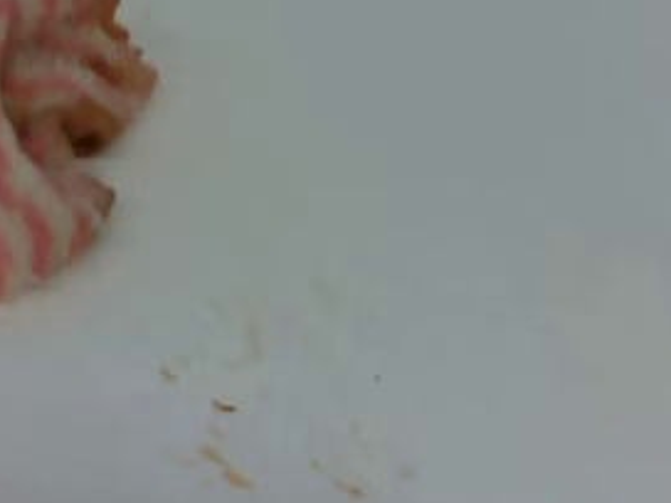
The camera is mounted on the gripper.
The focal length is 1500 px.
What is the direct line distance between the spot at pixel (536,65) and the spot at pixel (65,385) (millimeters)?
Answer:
Roughly 256 mm in a straight line.
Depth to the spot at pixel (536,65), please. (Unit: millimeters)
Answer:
547 mm, roughly.
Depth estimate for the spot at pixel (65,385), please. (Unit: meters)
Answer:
Approximately 0.354 m.
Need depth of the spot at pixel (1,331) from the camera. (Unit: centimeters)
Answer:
Estimated at 36.2 cm.
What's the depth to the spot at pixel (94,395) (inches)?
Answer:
It's about 14.0 in away.
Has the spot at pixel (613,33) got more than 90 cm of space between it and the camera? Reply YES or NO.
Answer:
NO
